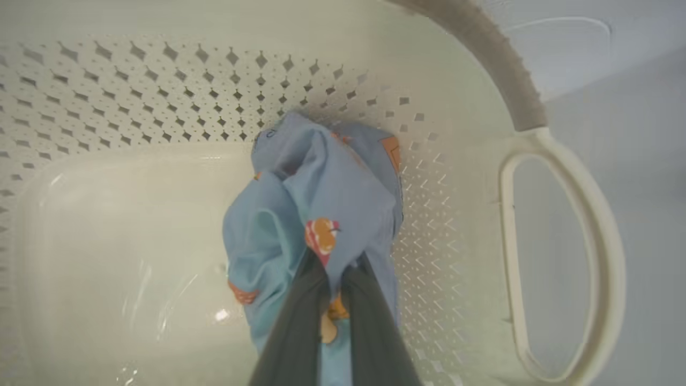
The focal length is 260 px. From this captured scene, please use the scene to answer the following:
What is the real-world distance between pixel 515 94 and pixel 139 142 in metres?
0.191

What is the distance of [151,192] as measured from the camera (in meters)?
0.174

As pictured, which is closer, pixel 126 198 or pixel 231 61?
pixel 231 61

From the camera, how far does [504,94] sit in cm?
9.2

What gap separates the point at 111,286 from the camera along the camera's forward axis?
0.166 meters

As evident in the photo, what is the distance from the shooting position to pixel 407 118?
0.120 meters

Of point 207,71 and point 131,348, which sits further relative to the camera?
point 131,348

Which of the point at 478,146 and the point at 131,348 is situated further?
the point at 131,348

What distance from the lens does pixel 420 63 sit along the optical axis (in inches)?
3.92

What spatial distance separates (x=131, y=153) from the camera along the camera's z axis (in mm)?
161

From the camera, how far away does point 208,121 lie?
0.466 feet

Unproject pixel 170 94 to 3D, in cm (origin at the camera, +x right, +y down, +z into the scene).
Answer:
(-7.8, -4.1, 11.6)

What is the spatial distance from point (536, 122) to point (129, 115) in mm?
177

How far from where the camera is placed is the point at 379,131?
13.2 cm

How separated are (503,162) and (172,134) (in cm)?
17.0

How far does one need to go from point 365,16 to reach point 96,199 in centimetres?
19.8

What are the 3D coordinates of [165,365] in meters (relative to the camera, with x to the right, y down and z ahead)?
(-0.120, 0.122, 0.170)
